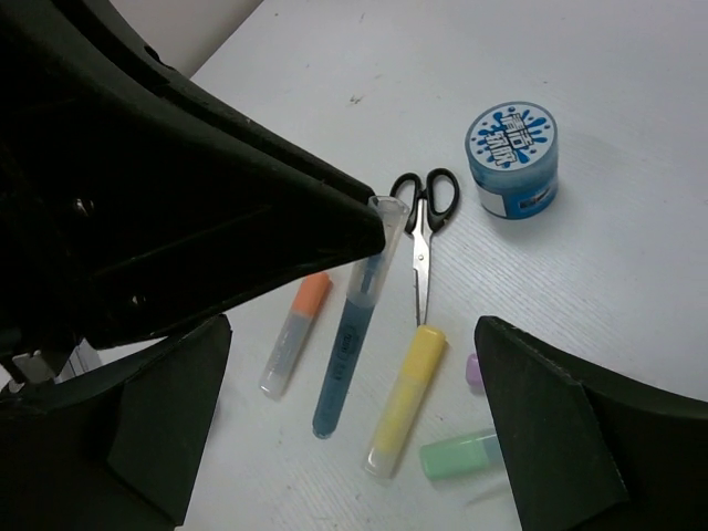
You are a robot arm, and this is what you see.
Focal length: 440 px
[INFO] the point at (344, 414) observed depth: 355 mm
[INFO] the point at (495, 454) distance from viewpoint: 289 mm
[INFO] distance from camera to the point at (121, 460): 82 mm
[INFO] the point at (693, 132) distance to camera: 331 mm
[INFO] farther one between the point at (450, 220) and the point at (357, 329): The point at (450, 220)
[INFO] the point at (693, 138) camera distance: 329 mm
